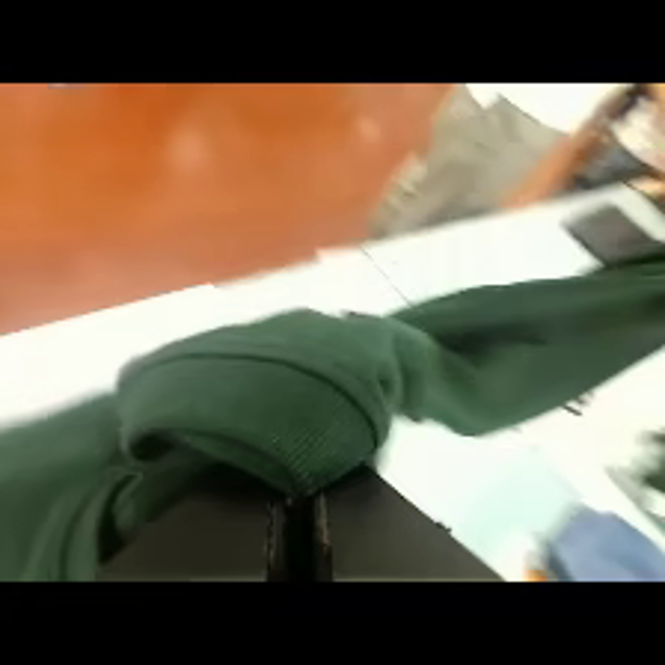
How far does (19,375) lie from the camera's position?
2.364 ft

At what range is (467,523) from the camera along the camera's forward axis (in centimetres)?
85.6

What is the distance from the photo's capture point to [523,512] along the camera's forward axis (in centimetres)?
90.7
